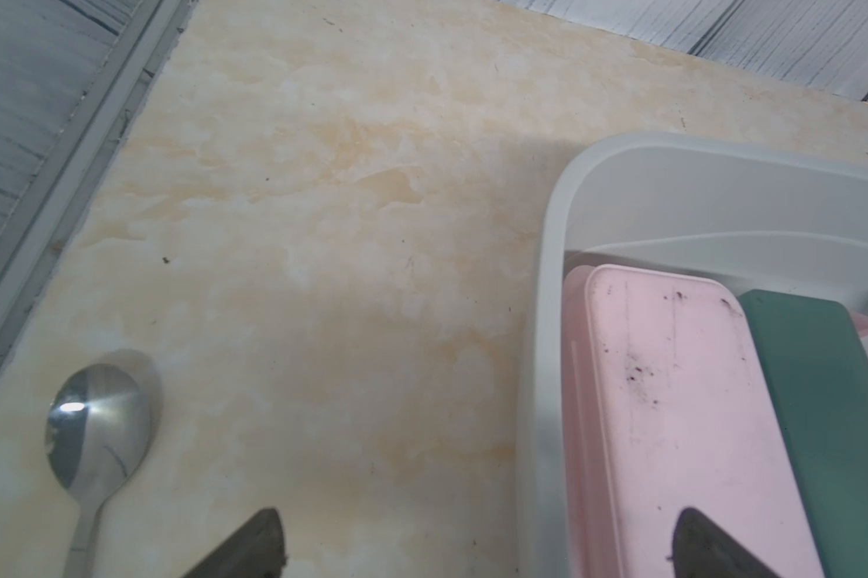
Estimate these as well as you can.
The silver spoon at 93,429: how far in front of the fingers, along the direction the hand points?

0.051 m.

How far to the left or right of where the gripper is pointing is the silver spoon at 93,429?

0.143 m to the left.

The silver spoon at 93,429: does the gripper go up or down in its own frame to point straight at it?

Down.

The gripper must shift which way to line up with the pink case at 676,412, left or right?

Right.

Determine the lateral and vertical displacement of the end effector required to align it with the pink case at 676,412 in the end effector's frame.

0.085 m to the right, 0.023 m down.

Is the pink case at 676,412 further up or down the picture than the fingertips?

Up.

